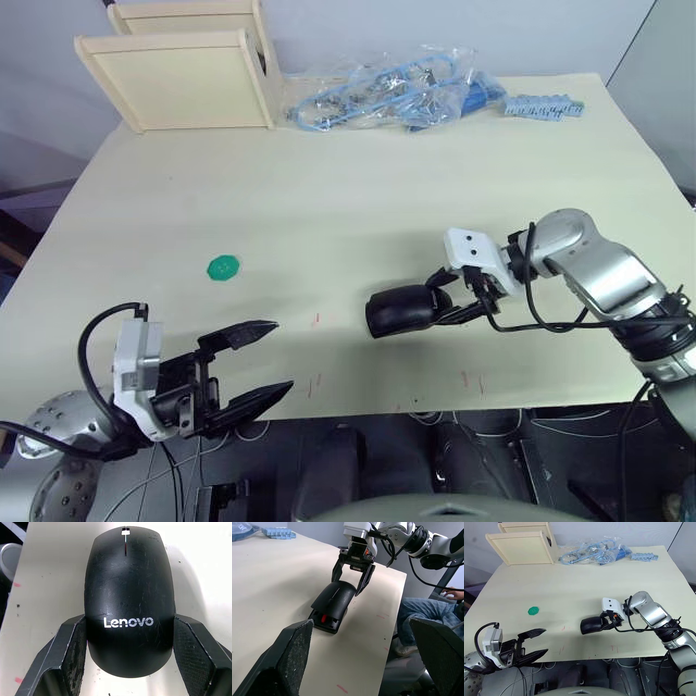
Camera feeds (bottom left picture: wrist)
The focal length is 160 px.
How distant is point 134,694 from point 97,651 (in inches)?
2.20

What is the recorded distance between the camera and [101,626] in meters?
0.085

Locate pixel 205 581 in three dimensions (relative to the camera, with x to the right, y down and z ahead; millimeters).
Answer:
(80, -25, 145)

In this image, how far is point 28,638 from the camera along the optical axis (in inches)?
5.53

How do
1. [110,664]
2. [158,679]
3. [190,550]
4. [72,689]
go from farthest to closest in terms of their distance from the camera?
[190,550], [158,679], [110,664], [72,689]

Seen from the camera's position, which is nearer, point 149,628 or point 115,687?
point 149,628

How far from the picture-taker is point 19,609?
150 mm

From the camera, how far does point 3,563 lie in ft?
0.976

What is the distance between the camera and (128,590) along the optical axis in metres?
0.085

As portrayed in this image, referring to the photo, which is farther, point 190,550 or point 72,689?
point 190,550

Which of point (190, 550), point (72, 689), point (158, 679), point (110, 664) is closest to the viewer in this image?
point (72, 689)

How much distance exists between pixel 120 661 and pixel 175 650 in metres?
0.031

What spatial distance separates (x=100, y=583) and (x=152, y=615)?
33 millimetres

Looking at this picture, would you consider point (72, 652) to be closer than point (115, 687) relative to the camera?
Yes

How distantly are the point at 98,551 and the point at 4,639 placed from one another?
11.7 centimetres

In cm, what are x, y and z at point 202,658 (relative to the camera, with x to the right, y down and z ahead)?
(3.2, 1.9, 6.1)

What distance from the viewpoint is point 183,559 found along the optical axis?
0.502 ft

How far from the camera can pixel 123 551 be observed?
3.73 inches

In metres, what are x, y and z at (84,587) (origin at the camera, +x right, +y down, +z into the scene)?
(-0.019, -0.014, 0.100)

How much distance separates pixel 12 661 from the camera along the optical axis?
13.6cm

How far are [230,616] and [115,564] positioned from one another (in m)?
0.107

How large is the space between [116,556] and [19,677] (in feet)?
0.408

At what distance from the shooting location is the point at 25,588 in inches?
6.17
